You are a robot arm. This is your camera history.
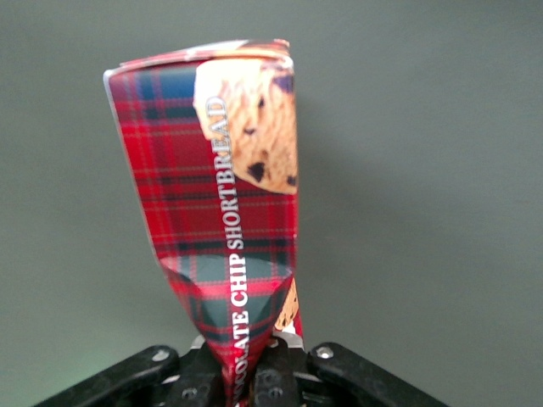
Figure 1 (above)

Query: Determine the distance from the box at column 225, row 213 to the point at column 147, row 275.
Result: 0.210 m.
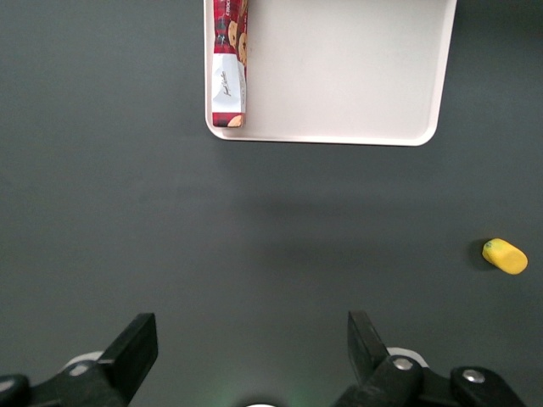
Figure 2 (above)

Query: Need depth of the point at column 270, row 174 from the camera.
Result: 0.544 m.
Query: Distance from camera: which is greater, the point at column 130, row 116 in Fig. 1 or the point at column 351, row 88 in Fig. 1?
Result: The point at column 351, row 88 in Fig. 1.
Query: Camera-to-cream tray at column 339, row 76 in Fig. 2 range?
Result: 0.510 m.
